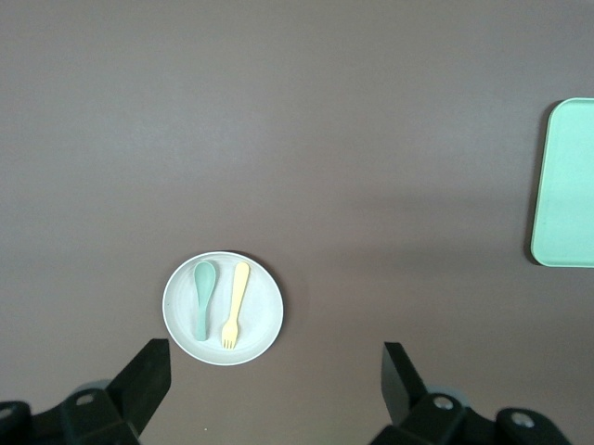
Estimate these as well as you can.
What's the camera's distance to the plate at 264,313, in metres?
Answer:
Close to 0.606 m.
